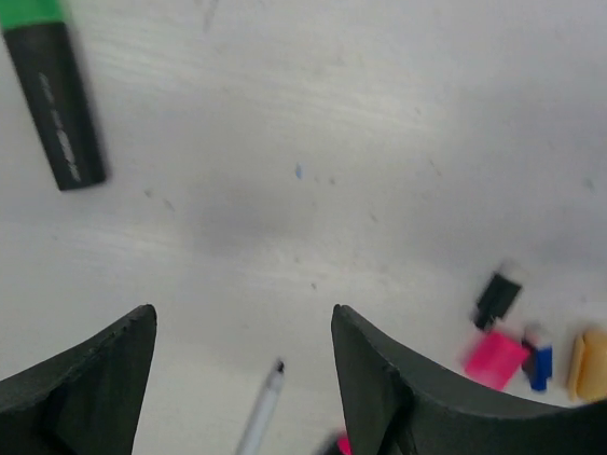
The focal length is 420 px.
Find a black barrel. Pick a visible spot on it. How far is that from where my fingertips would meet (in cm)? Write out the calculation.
Where the fingertips would meet: pixel (245, 313), depth ~ 14.8 cm
Black barrel: pixel (63, 111), depth ~ 19.1 cm
Ahead = object depth - fingertip depth = 19.1 - 14.8 = 4.3 cm
Right of the fingertips ~ -8.6 cm
Down from the fingertips ~ -8.5 cm
Straight-line distance = sqrt(ahead**2 + right**2 + down**2) = sqrt(4.3**2 + (-8.6)**2 + (-8.5)**2) = 12.8 cm
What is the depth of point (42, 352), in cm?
23.8
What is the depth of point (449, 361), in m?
0.253
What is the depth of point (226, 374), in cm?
24.8
